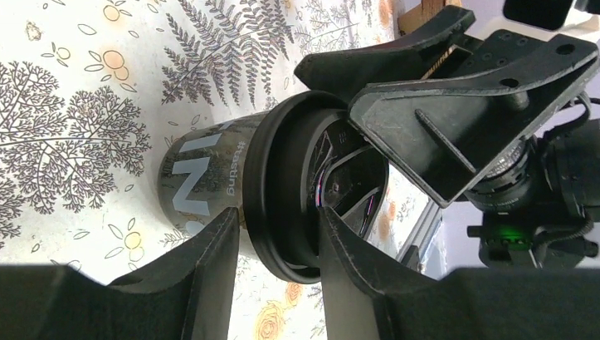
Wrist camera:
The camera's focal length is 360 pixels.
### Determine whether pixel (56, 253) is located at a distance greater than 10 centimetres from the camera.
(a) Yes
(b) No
(a) Yes

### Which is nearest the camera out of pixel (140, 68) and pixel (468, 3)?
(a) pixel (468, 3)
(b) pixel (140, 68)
(b) pixel (140, 68)

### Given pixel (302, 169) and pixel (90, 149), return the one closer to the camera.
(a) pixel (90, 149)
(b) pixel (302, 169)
(b) pixel (302, 169)

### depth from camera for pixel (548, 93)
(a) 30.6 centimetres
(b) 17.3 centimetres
(b) 17.3 centimetres

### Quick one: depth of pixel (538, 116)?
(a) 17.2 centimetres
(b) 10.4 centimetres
(a) 17.2 centimetres

